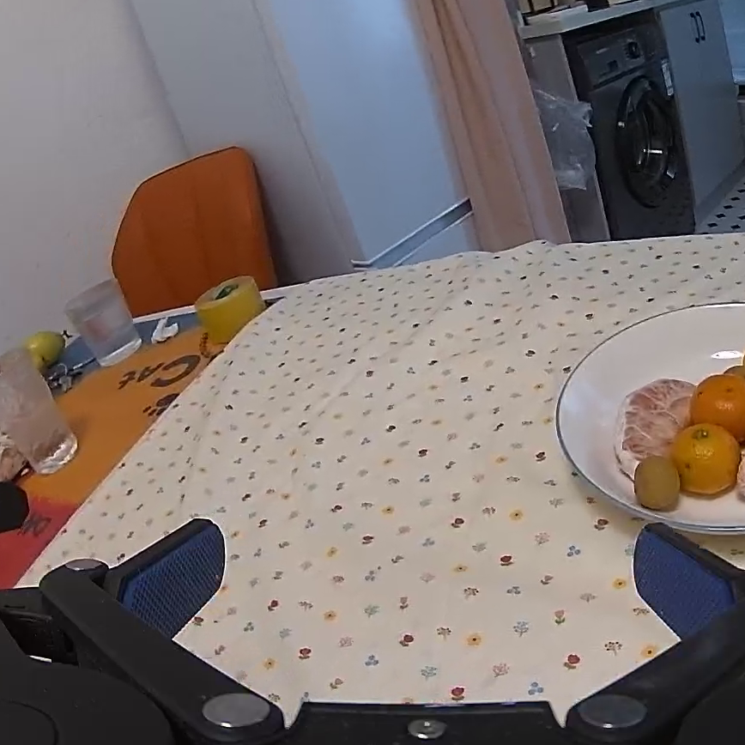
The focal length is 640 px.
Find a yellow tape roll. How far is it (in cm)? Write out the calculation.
Pixel: (228, 307)
Edges: (203, 325), (259, 293)
Size in pixels = √((259 - 203)² + (325 - 293)²) = 64 px
Actual size ≈ 7.7 cm
Depth = focal length × actual size / size in pixels = 640 × 7.7 / 64 = 77.0 cm
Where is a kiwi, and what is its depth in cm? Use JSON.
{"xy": [657, 478], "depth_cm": 31.2}
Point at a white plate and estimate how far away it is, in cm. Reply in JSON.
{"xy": [696, 342], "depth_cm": 41.1}
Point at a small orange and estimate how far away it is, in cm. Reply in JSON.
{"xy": [705, 455], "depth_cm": 31.0}
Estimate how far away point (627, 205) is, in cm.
184.4
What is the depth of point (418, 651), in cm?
30.5
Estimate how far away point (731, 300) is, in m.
0.483
